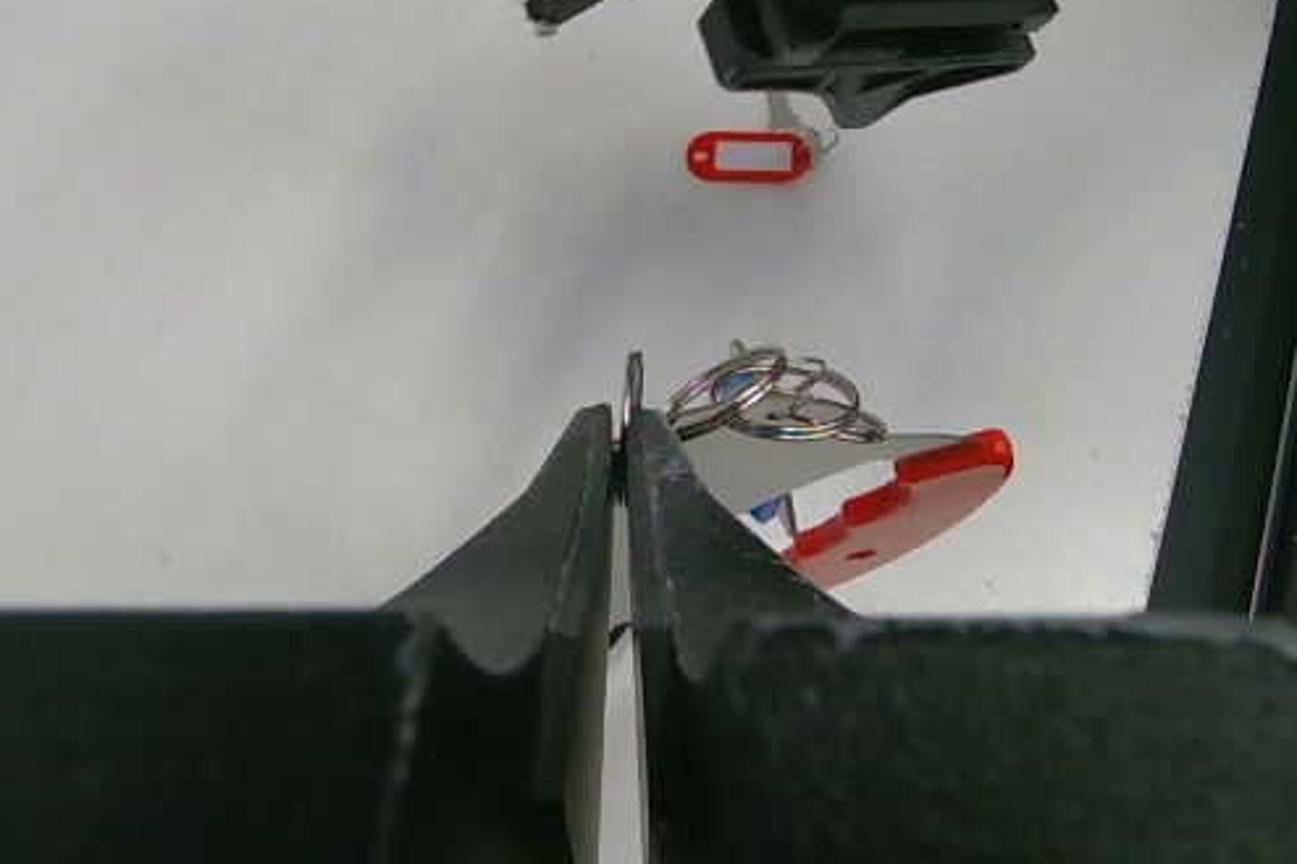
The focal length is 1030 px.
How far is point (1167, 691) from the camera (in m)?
0.03
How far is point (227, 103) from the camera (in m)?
0.43
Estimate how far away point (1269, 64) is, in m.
0.42
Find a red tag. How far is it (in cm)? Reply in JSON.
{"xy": [720, 153], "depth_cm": 40.8}
